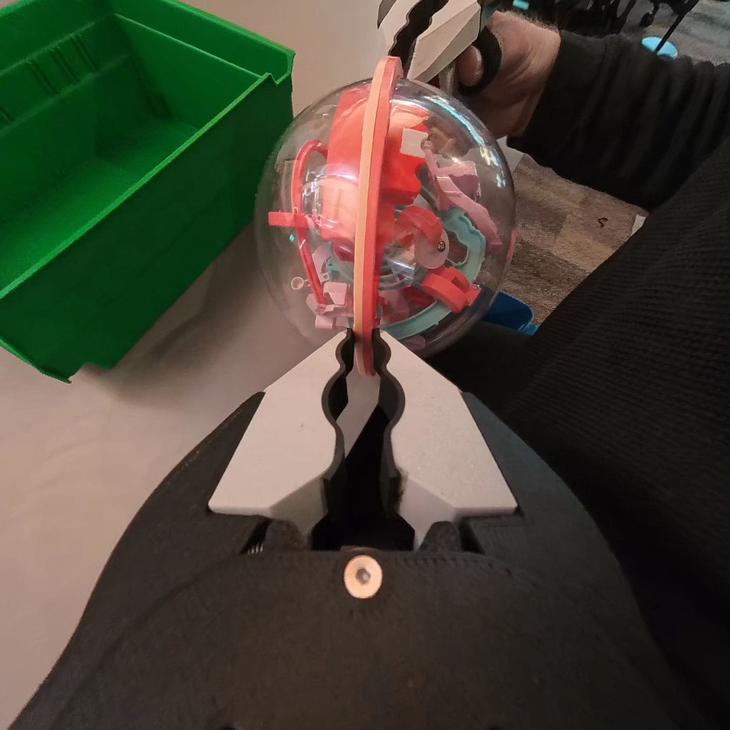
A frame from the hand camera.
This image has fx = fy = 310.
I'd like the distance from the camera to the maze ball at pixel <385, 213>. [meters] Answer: 0.127 m
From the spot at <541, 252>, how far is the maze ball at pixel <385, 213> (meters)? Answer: 1.370 m
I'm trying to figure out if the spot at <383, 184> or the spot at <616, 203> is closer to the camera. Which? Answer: The spot at <383, 184>
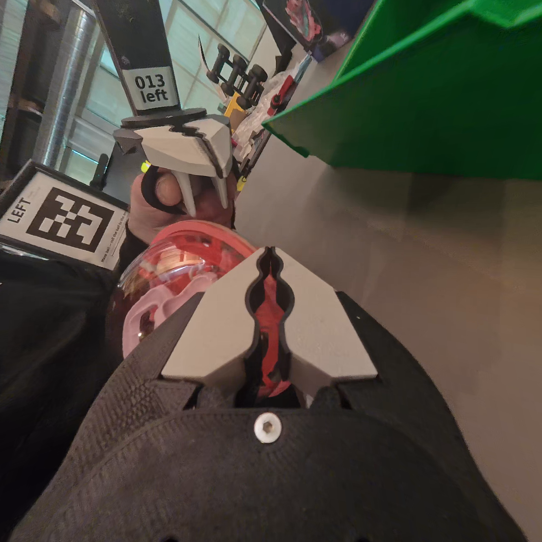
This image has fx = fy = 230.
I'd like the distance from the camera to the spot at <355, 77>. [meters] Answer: 0.102 m
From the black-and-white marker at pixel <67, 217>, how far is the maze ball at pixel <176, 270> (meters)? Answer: 0.725 m
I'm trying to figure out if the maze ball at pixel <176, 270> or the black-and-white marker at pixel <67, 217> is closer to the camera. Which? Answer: The maze ball
